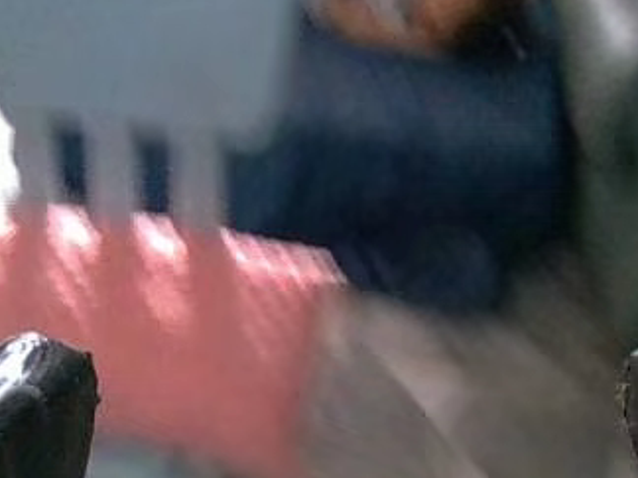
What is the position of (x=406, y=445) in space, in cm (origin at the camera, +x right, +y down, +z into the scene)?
(11.3, 26.7, 101.0)

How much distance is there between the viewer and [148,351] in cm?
66.0

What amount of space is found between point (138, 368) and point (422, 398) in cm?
52.7

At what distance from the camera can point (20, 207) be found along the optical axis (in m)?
0.82

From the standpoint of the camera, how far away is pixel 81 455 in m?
0.10

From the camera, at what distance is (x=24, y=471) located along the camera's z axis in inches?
3.00

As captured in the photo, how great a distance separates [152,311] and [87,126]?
210 mm

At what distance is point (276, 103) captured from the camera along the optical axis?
0.74 metres

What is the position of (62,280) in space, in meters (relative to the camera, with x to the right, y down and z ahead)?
(-0.233, 0.038, 0.717)

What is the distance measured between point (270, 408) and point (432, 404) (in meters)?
0.47

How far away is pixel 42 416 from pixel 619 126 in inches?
40.33

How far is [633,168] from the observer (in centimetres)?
102.7

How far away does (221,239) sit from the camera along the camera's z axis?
0.78 metres

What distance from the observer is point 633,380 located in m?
0.10

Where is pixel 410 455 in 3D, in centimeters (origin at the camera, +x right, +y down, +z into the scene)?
(11.6, 27.6, 99.5)

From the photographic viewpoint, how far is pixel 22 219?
31.45 inches
